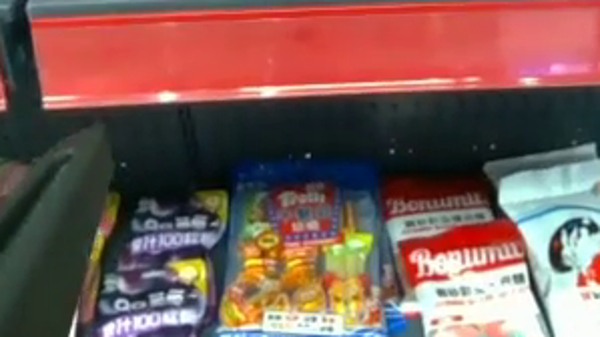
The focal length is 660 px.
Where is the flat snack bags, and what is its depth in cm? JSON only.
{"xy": [304, 261], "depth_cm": 66.9}
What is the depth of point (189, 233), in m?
0.72
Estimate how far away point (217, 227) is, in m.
0.72
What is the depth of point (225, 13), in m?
0.30
